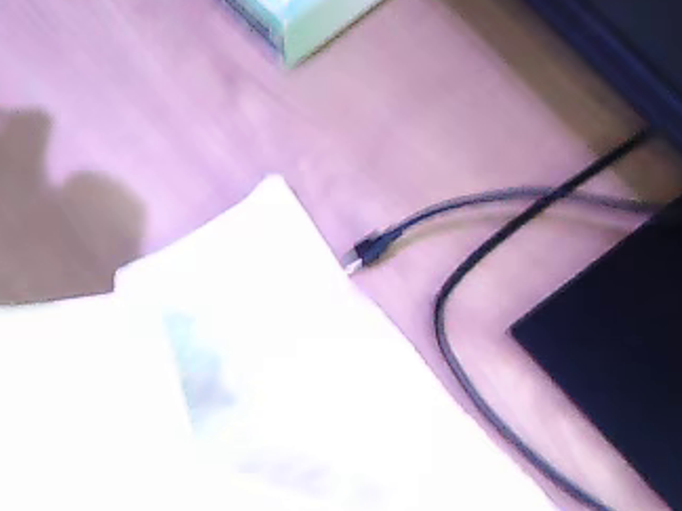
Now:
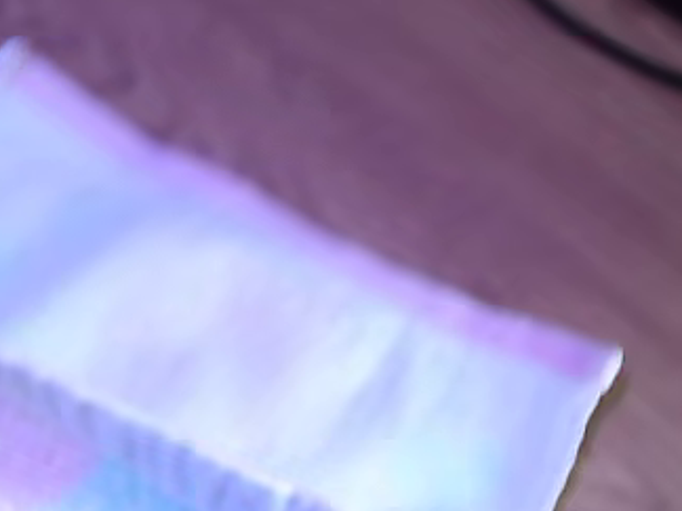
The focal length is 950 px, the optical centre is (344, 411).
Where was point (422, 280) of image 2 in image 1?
out of view
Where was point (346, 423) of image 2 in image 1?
out of view
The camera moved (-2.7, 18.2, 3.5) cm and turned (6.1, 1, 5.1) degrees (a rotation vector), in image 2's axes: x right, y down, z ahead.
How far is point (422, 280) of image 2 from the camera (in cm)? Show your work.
Match in image 1: out of view, so can't triangulate
Depth by eye ≈ 30.4 cm
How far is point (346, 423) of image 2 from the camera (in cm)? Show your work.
Match in image 1: out of view, so can't triangulate
Depth by eye ≈ 28.2 cm
